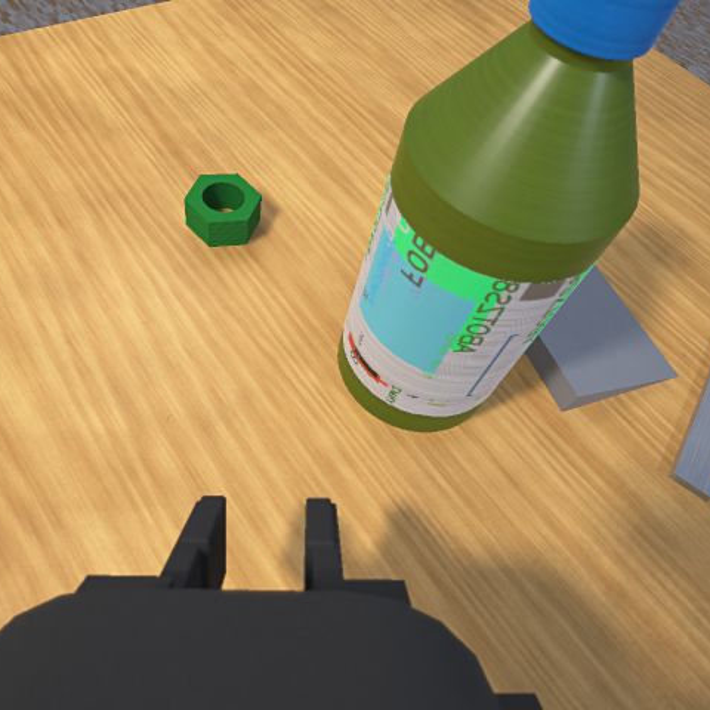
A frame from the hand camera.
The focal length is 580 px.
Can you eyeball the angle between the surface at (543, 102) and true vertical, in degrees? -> 34°
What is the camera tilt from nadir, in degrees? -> 35°
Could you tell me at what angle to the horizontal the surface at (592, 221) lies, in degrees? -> 56°
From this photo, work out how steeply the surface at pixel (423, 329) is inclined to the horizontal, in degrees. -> 90°
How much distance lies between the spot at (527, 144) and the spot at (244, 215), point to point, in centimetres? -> 15.9cm
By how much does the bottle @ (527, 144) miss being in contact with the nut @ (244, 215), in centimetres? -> 6.5cm
